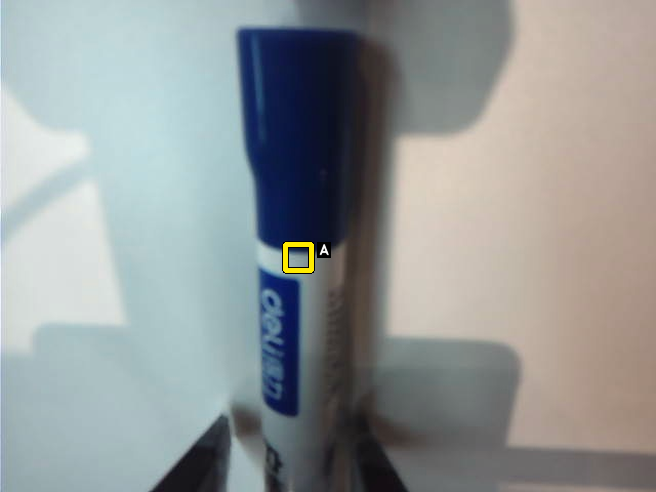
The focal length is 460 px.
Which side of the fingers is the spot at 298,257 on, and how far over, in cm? right 0.3
